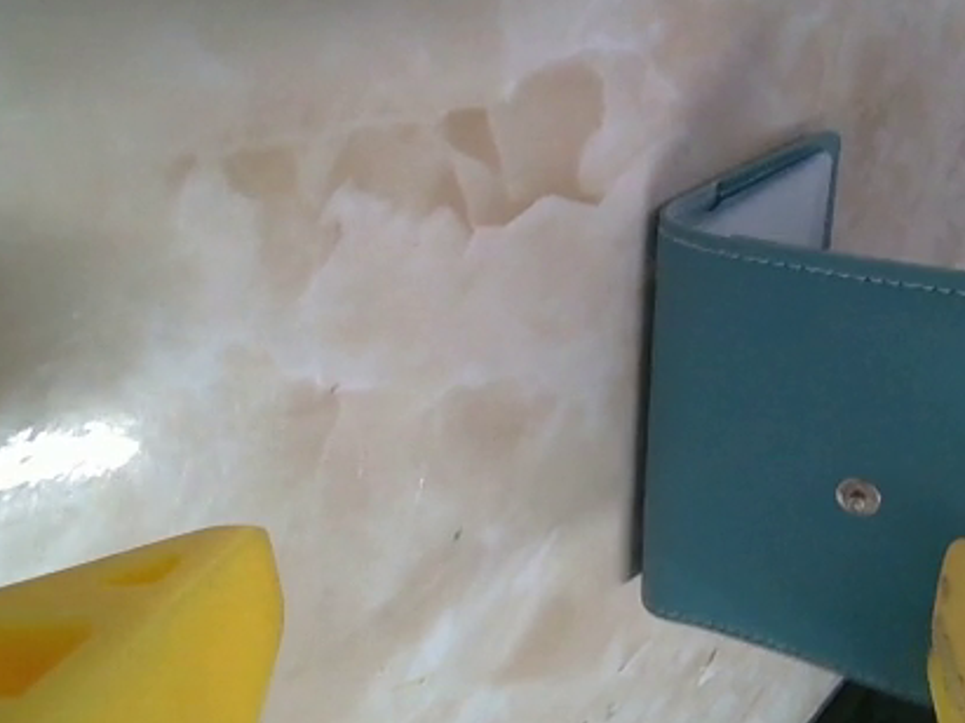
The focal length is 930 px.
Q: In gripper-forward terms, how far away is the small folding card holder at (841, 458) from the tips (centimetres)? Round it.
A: 8
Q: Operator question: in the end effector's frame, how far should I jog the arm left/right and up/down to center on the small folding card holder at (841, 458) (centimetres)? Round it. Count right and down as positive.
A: 5, 5
